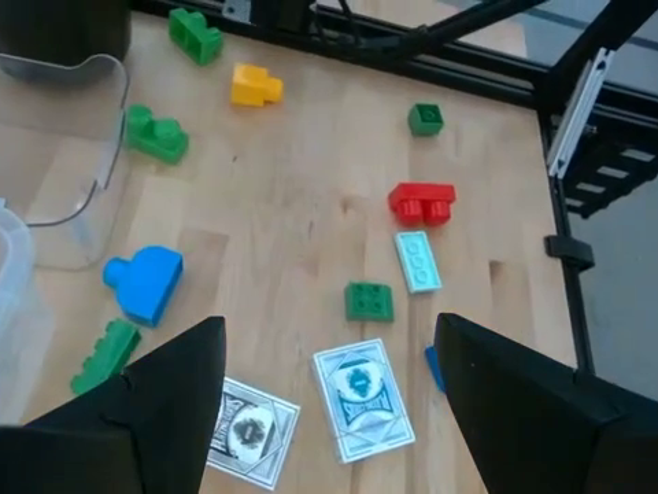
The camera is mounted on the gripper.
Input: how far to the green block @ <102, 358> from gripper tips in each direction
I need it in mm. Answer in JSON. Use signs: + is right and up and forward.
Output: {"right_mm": -153, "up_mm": -138, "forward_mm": 195}
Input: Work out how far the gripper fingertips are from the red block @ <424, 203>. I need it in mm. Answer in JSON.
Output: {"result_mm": 393}
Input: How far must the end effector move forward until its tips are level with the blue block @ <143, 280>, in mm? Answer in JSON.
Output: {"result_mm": 244}
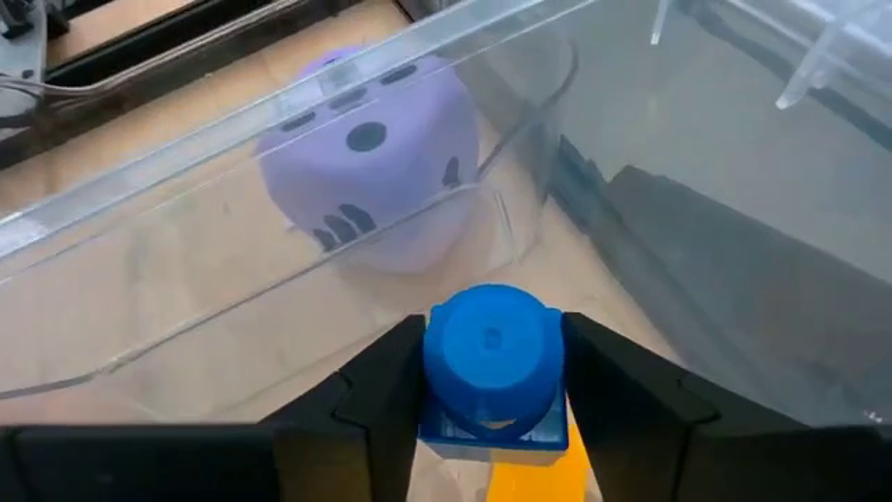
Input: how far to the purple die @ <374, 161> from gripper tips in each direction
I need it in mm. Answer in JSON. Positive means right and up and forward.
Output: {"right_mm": -38, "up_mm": 29, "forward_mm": 72}
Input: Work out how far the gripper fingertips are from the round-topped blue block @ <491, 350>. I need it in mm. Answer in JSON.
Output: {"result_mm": 30}
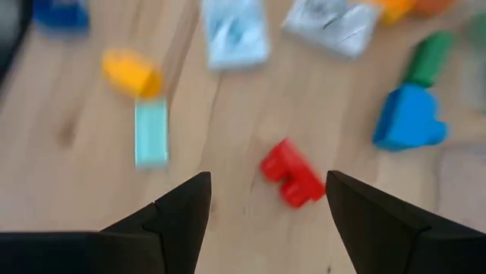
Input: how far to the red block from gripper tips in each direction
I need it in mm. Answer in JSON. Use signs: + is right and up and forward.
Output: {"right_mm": 36, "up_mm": -65, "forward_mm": 109}
